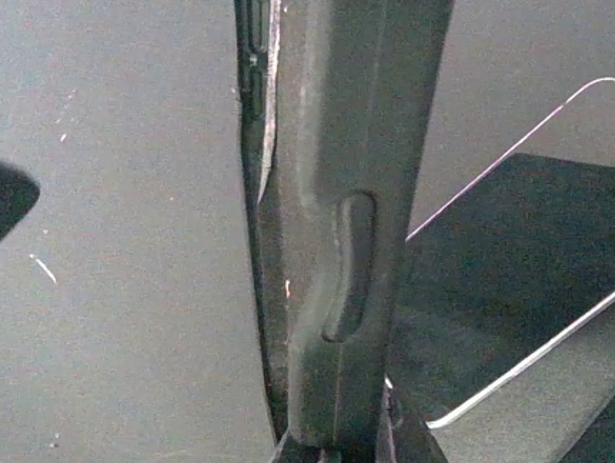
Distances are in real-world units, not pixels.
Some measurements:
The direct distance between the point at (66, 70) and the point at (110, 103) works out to 0.081 metres.
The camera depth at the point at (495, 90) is 0.246 metres.
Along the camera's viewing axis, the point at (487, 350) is 0.209 metres out.
